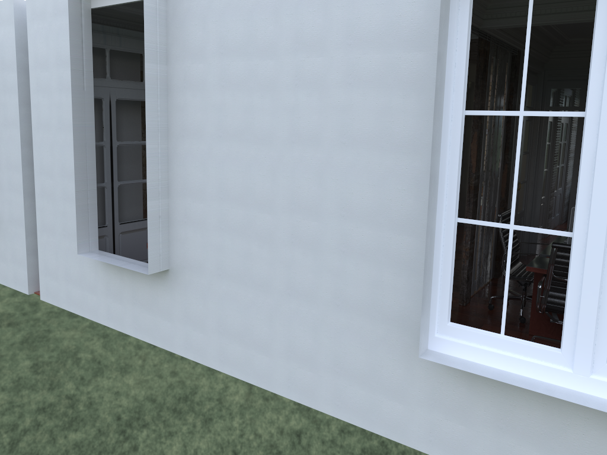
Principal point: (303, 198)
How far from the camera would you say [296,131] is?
336 cm

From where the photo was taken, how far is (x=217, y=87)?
146 inches

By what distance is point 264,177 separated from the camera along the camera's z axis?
3.54 metres

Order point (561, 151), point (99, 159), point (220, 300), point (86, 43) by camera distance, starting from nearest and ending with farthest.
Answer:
point (220, 300)
point (86, 43)
point (99, 159)
point (561, 151)

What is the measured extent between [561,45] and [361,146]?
533 cm

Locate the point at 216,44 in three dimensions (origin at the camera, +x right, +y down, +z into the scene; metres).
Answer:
(-0.61, -1.07, 3.67)

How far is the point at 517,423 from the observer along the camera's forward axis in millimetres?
2741

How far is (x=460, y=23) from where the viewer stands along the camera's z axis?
2.58 m

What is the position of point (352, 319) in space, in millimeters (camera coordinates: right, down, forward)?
(307, 751, 3258)

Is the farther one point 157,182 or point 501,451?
point 157,182

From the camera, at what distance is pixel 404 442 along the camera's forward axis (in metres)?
3.14

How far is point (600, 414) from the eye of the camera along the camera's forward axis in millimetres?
2512

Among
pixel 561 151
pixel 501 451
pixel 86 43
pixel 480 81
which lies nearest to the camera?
pixel 501 451

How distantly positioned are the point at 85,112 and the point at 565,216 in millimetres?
9472

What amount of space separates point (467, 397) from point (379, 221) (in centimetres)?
108

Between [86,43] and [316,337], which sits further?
[86,43]

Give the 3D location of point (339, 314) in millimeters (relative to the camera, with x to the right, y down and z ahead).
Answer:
(226, 737, 3313)

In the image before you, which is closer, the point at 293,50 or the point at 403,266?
the point at 403,266

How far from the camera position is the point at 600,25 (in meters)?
2.24

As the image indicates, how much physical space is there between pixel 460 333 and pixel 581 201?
2.95ft

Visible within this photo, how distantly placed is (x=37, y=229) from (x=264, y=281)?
2.95 meters

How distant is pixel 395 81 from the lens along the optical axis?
9.62ft

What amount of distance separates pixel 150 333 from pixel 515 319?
3468 mm
